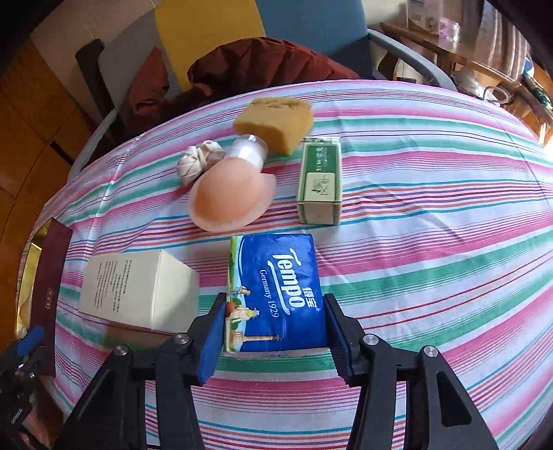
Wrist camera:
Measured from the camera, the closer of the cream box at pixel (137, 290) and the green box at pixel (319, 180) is the cream box.
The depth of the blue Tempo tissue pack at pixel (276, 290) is ten centimetres.
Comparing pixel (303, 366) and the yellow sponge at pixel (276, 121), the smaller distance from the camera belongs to pixel (303, 366).
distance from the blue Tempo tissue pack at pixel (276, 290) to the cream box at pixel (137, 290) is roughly eight centimetres
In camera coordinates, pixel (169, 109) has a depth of forty-seven centimetres.
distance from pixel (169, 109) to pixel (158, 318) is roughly sixty centimetres
